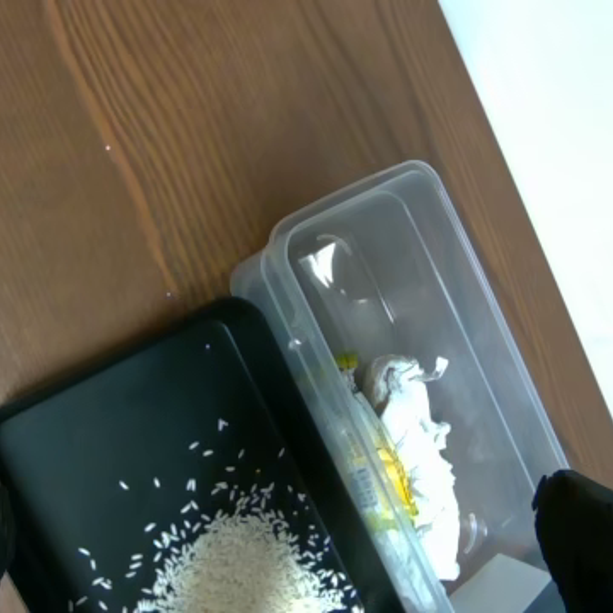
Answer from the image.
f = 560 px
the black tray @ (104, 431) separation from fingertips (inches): 10.4
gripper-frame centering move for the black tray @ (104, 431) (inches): 4.0 to the left and 5.7 down
